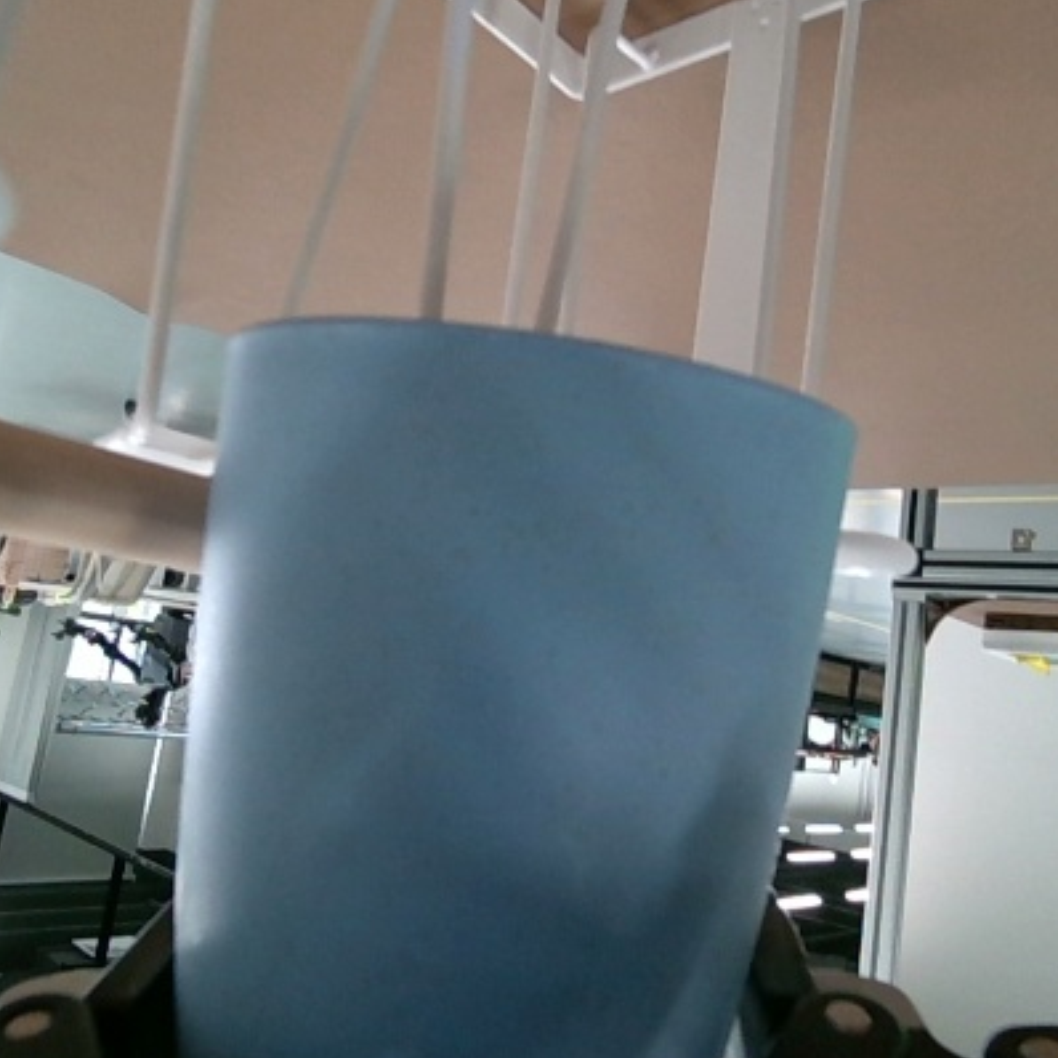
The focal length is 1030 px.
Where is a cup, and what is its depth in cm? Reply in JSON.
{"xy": [485, 737], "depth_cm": 8.8}
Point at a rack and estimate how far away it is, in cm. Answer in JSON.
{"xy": [753, 179], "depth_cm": 25.5}
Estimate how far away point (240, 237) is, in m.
0.470
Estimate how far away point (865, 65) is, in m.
0.290
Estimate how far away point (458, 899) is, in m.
0.089
